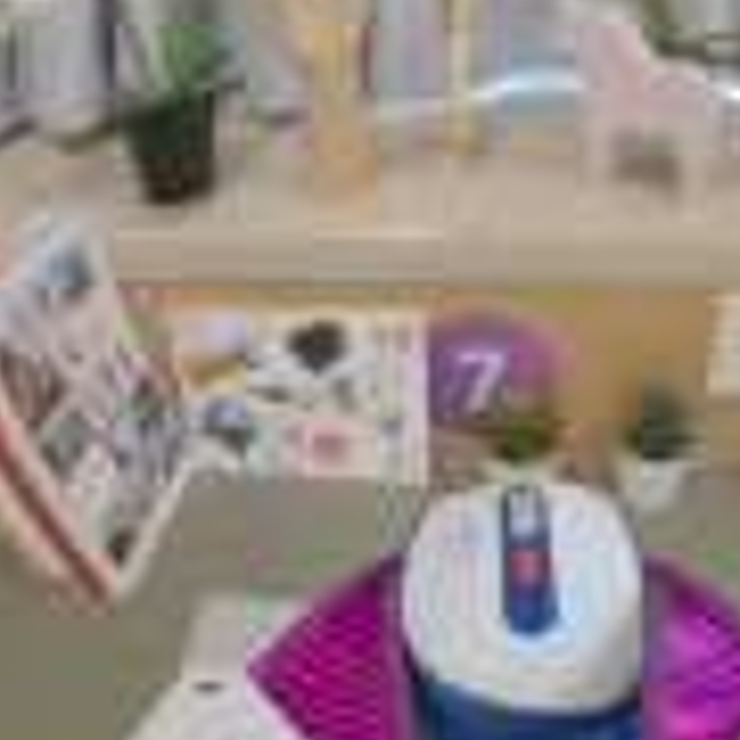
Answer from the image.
1. In three-dimensional space, how far apart are the spot at pixel 275,86 and the spot at pixel 316,4?
about 0.290 m
2. Between the spot at pixel 275,86 and the spot at pixel 629,226, which is nearer the lens?
the spot at pixel 629,226
3. Range to the spot at pixel 316,4?
about 0.477 m
4. Please report the distance between the lens and the spot at pixel 324,45.
about 0.494 m
